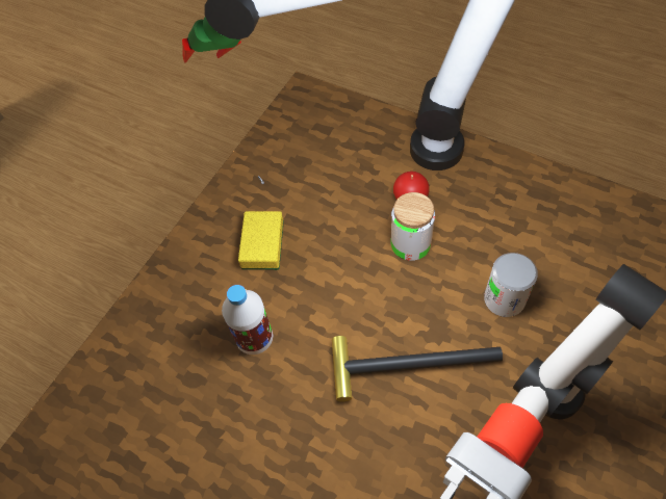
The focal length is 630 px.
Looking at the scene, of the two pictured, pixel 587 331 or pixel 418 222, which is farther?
pixel 418 222

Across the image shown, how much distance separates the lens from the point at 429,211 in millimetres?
1119

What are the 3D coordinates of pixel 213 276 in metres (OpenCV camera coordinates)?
(-0.230, 0.051, 1.222)

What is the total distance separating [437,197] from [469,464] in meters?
0.583

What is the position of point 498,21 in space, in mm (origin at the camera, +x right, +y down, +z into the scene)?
(265, -365, 1012)

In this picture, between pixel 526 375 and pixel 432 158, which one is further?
pixel 432 158

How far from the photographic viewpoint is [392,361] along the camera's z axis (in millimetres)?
1083

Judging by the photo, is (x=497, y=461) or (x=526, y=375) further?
(x=526, y=375)

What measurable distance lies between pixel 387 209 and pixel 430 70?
1607mm

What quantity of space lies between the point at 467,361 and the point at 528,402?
0.572 feet

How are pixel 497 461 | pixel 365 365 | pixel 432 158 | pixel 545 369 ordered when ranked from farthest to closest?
pixel 432 158
pixel 365 365
pixel 545 369
pixel 497 461

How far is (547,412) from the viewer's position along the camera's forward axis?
3.071ft

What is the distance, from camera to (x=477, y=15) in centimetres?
100.9

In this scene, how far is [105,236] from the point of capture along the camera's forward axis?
2.351m

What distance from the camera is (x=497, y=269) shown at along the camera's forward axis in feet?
3.503

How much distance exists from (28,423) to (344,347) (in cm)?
56.1

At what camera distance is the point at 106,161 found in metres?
2.541

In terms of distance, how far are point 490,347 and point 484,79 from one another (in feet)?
6.003

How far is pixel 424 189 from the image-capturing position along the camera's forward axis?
48.52 inches

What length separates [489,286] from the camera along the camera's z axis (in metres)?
1.105

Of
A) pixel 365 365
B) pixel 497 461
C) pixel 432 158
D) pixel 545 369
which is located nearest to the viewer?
pixel 497 461

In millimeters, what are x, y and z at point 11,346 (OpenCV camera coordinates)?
(-1085, 329, 2138)

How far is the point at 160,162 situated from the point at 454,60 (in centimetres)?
168.0
